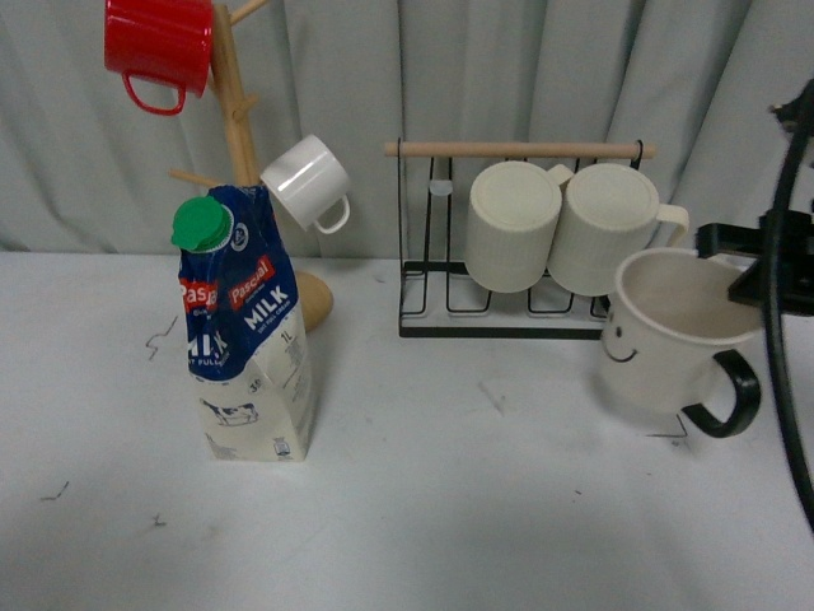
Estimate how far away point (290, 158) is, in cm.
49.2
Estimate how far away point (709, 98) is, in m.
0.490
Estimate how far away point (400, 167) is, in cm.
50.6
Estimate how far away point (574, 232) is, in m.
0.420
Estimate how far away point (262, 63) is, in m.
0.464
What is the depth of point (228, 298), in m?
0.317
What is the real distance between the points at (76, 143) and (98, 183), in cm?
5.0
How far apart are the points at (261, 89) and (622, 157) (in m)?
0.345
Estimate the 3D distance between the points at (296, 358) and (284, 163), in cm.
21.2
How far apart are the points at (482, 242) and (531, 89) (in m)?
0.180
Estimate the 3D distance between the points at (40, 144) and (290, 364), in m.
0.449
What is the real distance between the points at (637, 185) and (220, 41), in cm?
35.7
